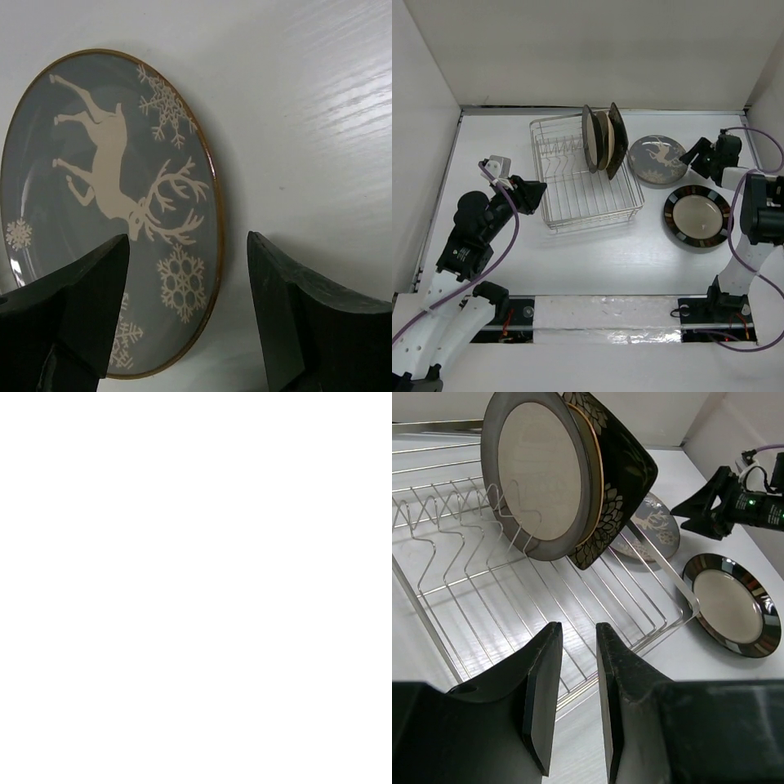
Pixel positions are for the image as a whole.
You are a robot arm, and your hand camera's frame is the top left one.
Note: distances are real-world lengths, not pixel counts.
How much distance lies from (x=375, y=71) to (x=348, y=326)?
126 millimetres

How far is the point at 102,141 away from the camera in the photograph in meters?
0.219

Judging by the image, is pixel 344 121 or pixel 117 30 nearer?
pixel 344 121

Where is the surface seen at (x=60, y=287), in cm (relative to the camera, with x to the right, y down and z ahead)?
(-3.6, 2.4, 8.5)

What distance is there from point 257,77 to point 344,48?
42 mm

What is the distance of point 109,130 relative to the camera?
0.700ft

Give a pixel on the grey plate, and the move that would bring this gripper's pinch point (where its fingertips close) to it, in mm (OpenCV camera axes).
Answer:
(100, 180), offset (-63, -31, 76)

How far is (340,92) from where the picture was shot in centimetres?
14.4

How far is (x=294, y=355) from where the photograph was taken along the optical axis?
0.075 m

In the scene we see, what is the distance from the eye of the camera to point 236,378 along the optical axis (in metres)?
0.182

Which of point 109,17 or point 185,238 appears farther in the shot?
point 109,17

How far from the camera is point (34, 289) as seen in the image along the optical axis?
0.277 feet

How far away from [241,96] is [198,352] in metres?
0.152

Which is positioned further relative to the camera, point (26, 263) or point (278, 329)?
point (26, 263)

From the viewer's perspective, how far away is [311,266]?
155 mm

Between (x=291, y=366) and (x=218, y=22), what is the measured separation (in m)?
0.168

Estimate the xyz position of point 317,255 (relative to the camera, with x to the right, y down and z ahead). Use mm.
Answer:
(58, 28, 154)

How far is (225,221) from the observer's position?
7.03 inches
